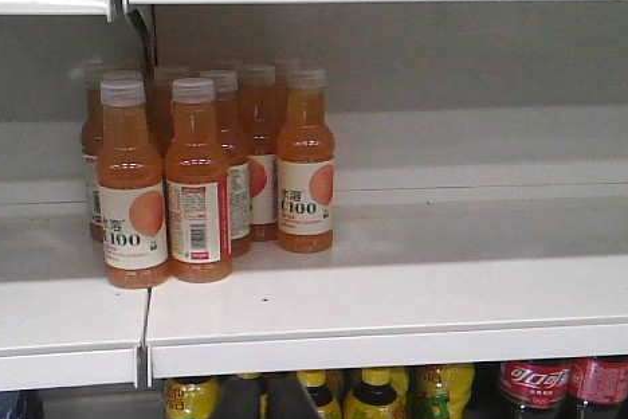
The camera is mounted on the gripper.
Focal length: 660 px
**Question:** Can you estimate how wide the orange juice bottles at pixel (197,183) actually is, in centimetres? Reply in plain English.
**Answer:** The orange juice bottles at pixel (197,183): about 5.8 cm.

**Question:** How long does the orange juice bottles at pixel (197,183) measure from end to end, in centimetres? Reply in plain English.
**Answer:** I'd put the orange juice bottles at pixel (197,183) at 19.9 cm.

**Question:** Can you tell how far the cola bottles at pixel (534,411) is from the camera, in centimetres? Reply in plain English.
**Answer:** About 80.0 cm from the camera.

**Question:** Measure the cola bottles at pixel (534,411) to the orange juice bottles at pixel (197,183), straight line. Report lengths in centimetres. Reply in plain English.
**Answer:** Around 49.4 cm.

